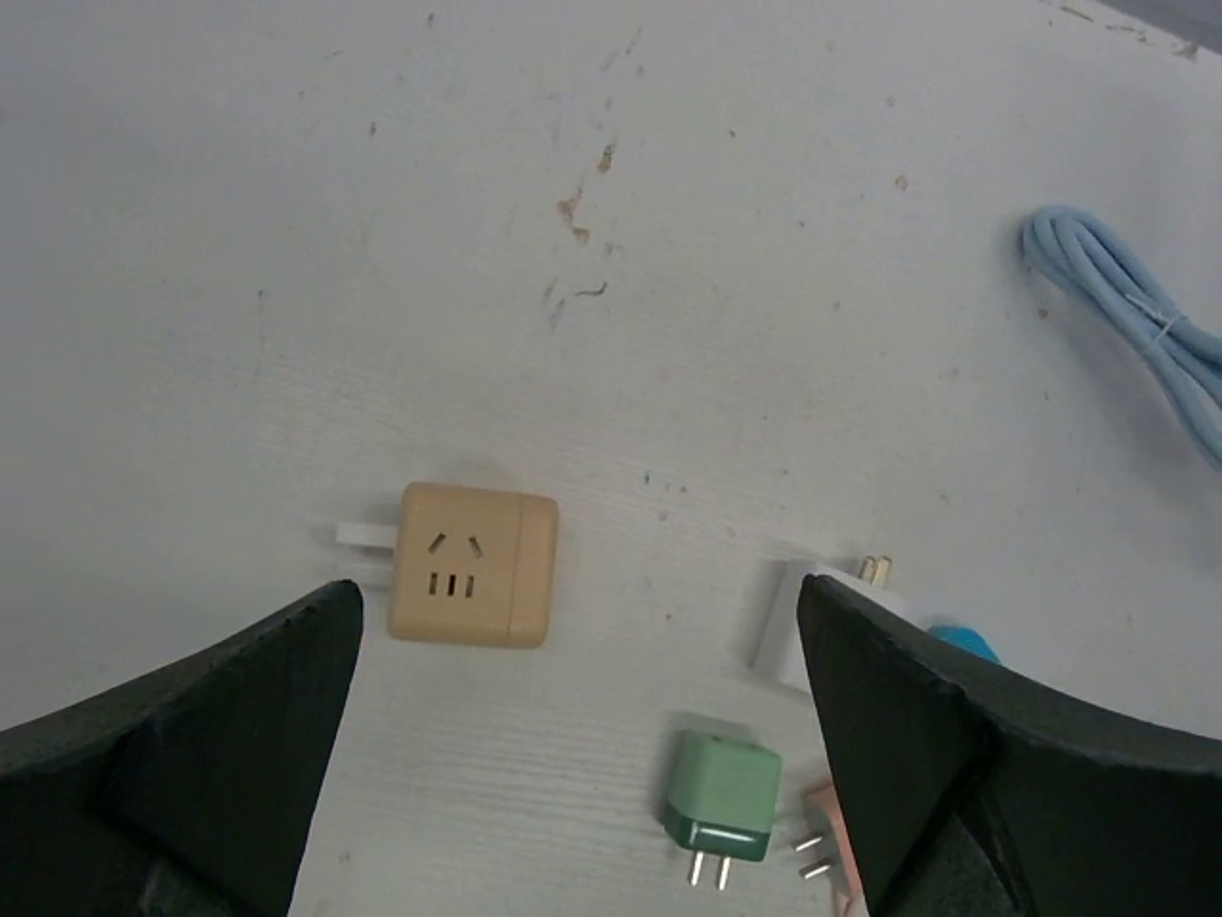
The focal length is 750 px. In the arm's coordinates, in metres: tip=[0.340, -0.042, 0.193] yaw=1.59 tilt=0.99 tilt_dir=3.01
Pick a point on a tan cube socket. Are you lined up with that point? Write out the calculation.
Tan cube socket: at (472, 564)
Spot straight below the gripper: (517, 575)
Error right in the picture ≈ -0.016 m
Error up in the picture ≈ 0.004 m
Picture right, in the arm's axes = (cos(yaw), sin(yaw)) = (cos(1.59), sin(1.59)) = (-0.019, 1.000)
Picture up, in the arm's axes = (-sin(yaw), cos(yaw)) = (-1.000, -0.019)
Move = error right · picture right + error up · picture up = -0.016 · (-0.019, 1.000) + 0.004 · (-1.000, -0.019) = (-0.004, -0.016) m
Goal = tip + move = (0.340, -0.042) + (-0.004, -0.016) = (0.336, -0.058) m
Distance to move = √((-0.004)² + (-0.016)²) = 0.016 m
Lined up (within 0.02 m)? 0.016 < 0.02, so yes
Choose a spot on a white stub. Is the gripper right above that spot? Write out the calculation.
White stub: at (365, 533)
Spot straight below the gripper: (517, 575)
Error right in the picture ≈ -0.055 m
Error up in the picture ≈ 0.015 m
Picture right, in the arm's axes = (cos(yaw), sin(yaw)) = (cos(1.59), sin(1.59)) = (-0.019, 1.000)
Picture up, in the arm's axes = (-sin(yaw), cos(yaw)) = (-1.000, -0.019)
Move = error right · picture right + error up · picture up = -0.055 · (-0.019, 1.000) + 0.015 · (-1.000, -0.019) = (-0.014, -0.055) m
Goal = tip + move = (0.340, -0.042) + (-0.014, -0.055) = (0.326, -0.097) m
Distance to move = √((-0.014)² + (-0.055)²) = 0.057 m
Lined up (within 0.02 m)? 0.057 ≥ 0.02, so no
